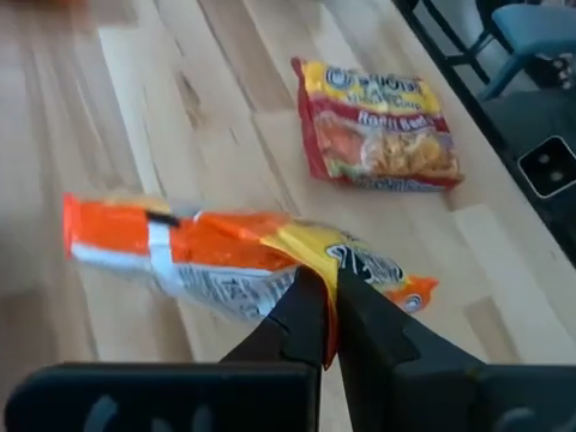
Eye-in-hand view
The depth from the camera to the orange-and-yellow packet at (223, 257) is 4.4 inches.
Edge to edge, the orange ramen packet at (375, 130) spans 4.9 inches.
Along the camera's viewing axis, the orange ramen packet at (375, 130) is 11.3 inches out.
